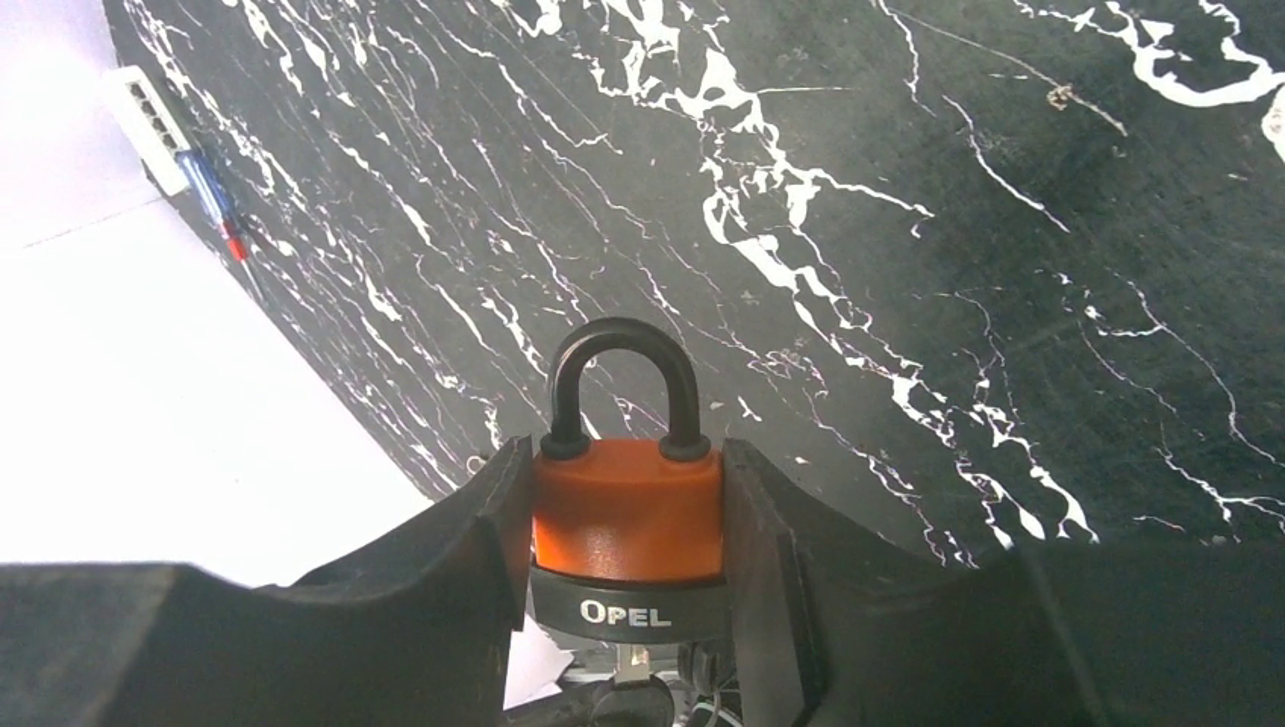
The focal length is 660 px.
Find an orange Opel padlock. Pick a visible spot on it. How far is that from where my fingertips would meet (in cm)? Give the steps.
Where the fingertips would meet: at (635, 454), depth ≈ 14.9 cm
Orange Opel padlock: at (626, 574), depth ≈ 14.1 cm
Forward = object depth − fingertip depth = 14.1 − 14.9 = -0.8 cm
Right of the fingertips ≈ -0.2 cm
Down from the fingertips ≈ 2.5 cm
Straight-line distance = √(forward² + right² + down²) = √((-0.8)² + (-0.2)² + 2.5²) = 2.6 cm
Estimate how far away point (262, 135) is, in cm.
48.6
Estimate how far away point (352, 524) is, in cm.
73.5
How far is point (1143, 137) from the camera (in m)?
0.169
